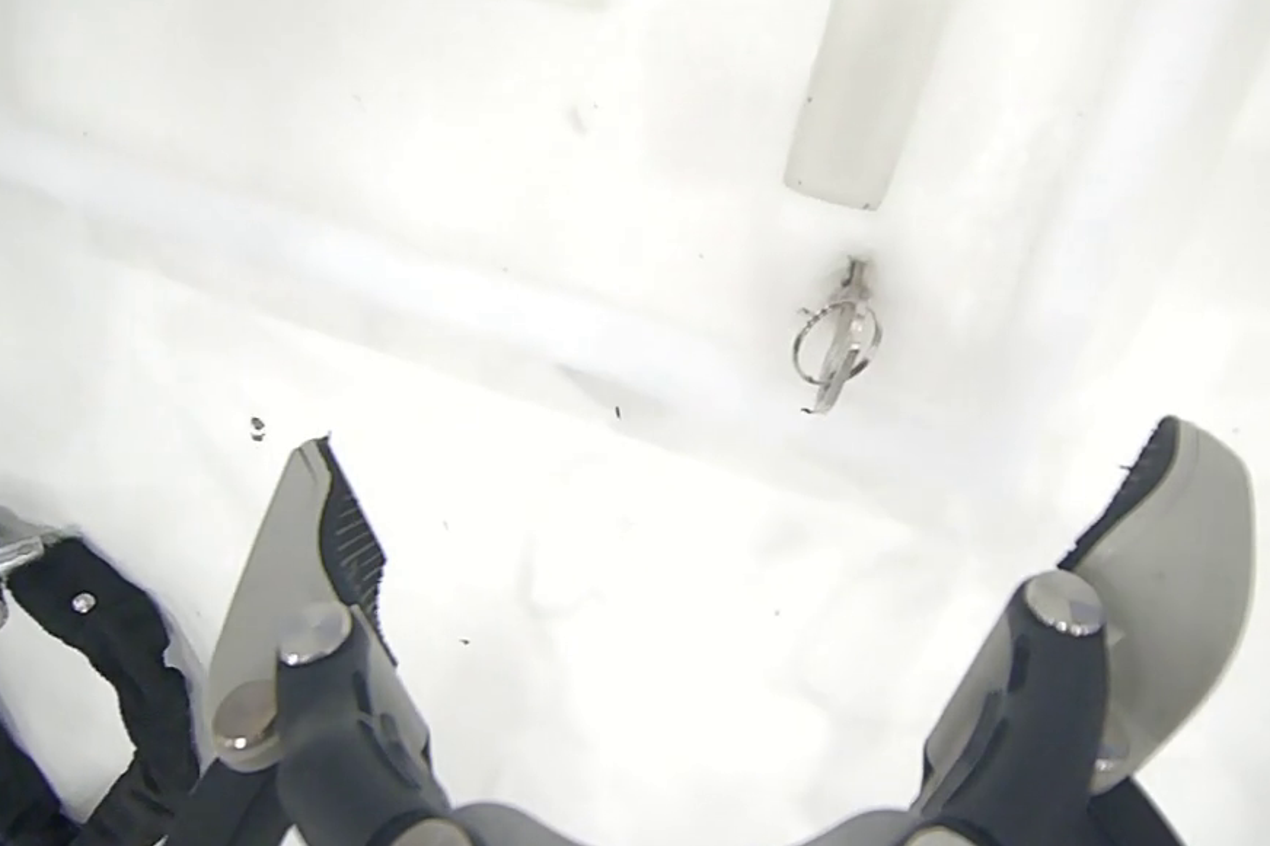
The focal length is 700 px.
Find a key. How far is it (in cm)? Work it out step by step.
Position in the image: (839, 334)
Endpoints: (806, 311), (868, 364)
Apparent size = sqrt((868 - 806)**2 + (364 - 311)**2) = 82 px
True size ~ 1.9 cm
Distance = focal length * true size / apparent size = 700 * 1.9 / 82 = 16.2 cm
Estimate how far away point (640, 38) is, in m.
0.15
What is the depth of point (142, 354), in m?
0.24
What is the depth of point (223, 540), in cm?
26.3
